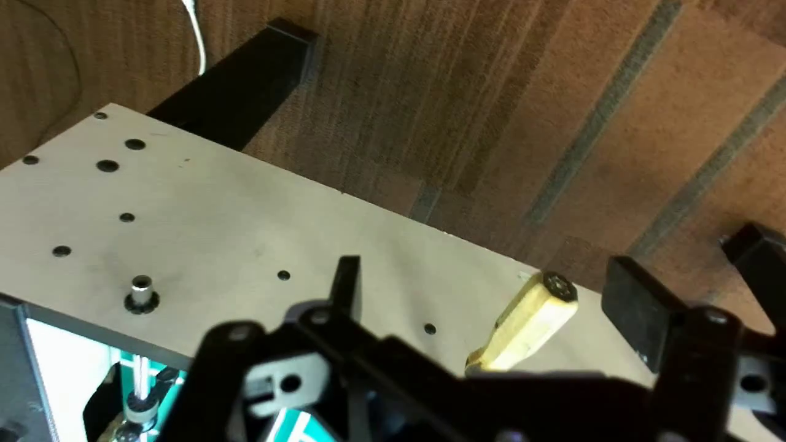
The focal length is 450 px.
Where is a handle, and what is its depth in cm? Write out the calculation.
Position in the image: (527, 321)
Edge pixels: (501, 313), (542, 345)
Span in pixels = √((542 − 501)² + (345 − 313)²) = 52 px
Physical span ≈ 3.7 cm
Depth = focal length × physical span ÷ span in pixels = 450 × 3.7 ÷ 52 = 32.0 cm
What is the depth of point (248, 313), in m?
0.427
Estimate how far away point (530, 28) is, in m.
1.017
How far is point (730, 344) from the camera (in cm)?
10.2
